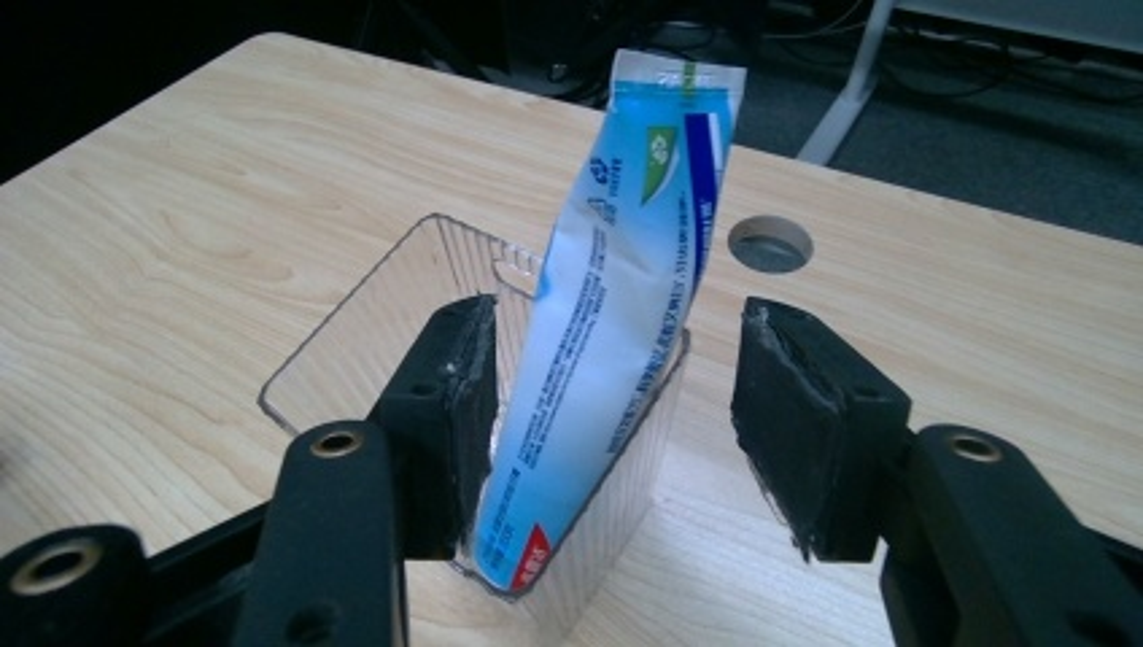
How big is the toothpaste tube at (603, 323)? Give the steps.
True span ≈ 13.4 cm
Endpoints: (514, 591), (690, 62)
Apparent span = √((690 − 514)² + (591 − 62)²) = 558 px
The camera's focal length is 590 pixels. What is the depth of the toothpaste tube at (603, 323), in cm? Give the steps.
Depth = focal length × true span / apparent span = 590 × 13.4 / 558 = 14.2 cm
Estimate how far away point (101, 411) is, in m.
0.315
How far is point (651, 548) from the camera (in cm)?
24.8
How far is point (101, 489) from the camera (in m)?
0.287
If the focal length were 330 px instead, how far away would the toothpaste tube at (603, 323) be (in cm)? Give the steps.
Depth = focal length × true span / apparent span = 330 × 13.4 / 558 = 7.9 cm
